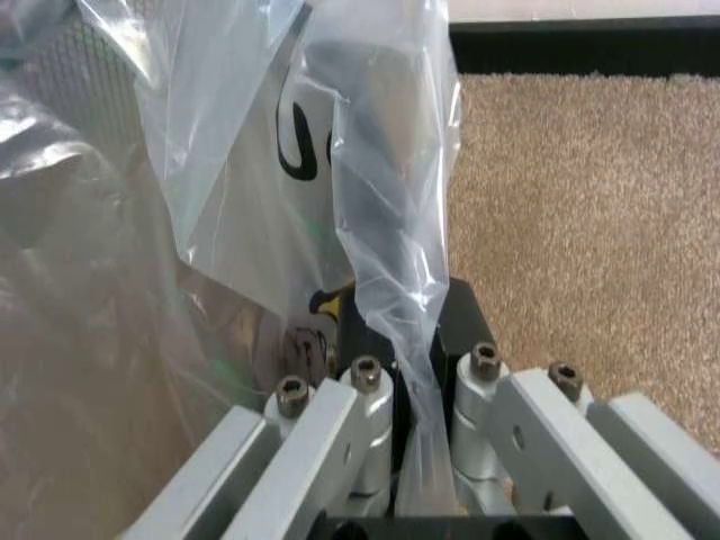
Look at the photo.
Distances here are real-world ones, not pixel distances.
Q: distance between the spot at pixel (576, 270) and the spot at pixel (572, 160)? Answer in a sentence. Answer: That's roughly 0.095 metres.
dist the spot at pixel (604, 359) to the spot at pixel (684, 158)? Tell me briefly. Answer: Approximately 0.172 metres.
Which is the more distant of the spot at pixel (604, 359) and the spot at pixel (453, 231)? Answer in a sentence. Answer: That would be the spot at pixel (453, 231).
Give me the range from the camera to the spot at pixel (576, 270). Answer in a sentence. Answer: The camera is 0.349 metres from the spot at pixel (576, 270).
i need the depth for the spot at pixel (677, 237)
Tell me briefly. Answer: Estimated at 0.329 metres.
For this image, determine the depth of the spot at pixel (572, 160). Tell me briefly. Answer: Roughly 0.382 metres.
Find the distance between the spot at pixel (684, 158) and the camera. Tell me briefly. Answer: Somewhere near 0.347 metres.
